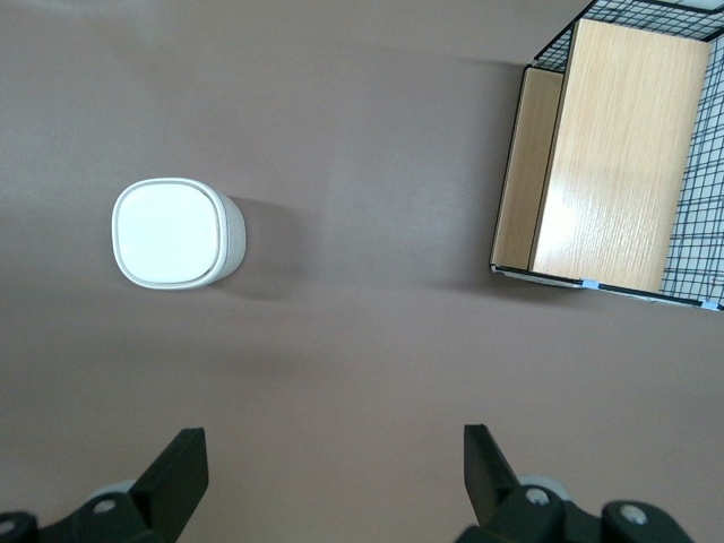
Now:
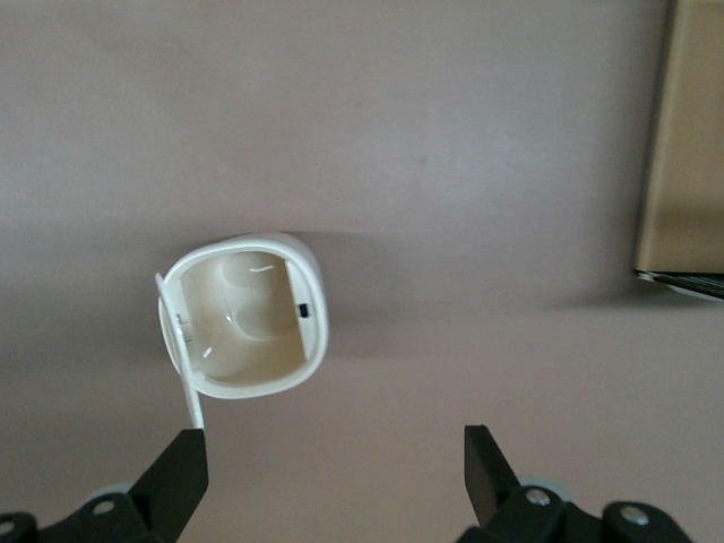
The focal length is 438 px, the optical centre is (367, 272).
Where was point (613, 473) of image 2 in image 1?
hidden
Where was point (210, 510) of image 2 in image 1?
[126, 412]
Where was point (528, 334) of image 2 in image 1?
[401, 304]
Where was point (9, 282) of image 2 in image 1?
[12, 200]
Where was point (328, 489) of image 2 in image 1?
[225, 410]
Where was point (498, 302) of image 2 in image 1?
[379, 274]
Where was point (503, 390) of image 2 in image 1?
[377, 349]
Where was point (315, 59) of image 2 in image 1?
[263, 75]
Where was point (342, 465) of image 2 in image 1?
[239, 391]
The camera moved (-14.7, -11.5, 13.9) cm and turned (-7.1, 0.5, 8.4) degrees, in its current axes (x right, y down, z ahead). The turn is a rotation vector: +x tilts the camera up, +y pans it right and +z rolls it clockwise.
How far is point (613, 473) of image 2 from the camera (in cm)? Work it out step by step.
Match in image 1: hidden, so can't triangulate
Depth ≈ 56.5 cm
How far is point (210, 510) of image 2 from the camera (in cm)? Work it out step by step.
Match in image 1: (126, 412)
Lens distortion: small
Without the rotation = (126, 412) rotated by (7.1, -0.5, -8.4) degrees = (148, 387)
Shift in y = 387 − 510 = -123 px
Pixels from centre = 387 − 272 = 115 px
Depth = (focal length × move down − pixels from centre × move ahead) ÷ shift = (438 × (-11.5) − 115 × 13.9) ÷ (-123) = (-5037 − 1598.5) ÷ (-123) = -6635.5 ÷ (-123) = 53.9 cm
